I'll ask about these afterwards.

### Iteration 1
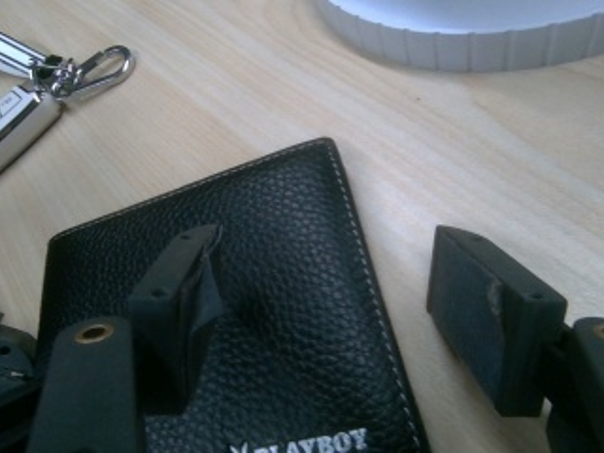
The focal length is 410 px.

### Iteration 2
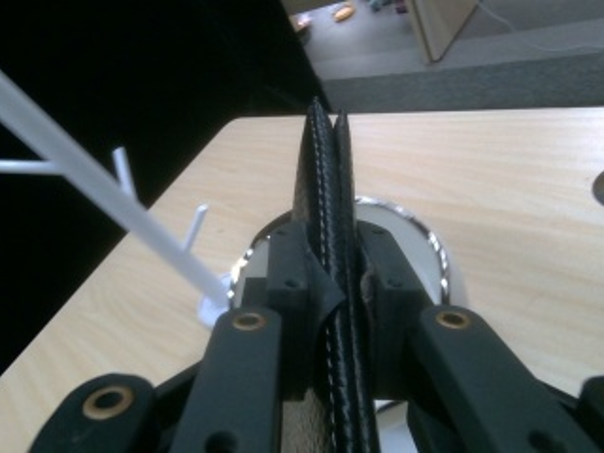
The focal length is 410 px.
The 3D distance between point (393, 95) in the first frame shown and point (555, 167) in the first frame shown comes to 5.5 cm.
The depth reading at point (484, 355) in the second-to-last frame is 7.3 cm.
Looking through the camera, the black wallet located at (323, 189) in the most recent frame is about 11.3 cm away.
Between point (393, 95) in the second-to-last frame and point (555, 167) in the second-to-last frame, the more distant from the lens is point (393, 95) in the second-to-last frame.
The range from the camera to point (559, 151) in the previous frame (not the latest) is 11.6 cm.
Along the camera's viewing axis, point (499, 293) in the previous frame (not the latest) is 6.9 cm out.
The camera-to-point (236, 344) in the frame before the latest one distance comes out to 11.1 cm.
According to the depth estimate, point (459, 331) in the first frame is 8.1 cm from the camera.
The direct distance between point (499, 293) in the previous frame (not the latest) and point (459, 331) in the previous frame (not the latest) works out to 1.5 cm.
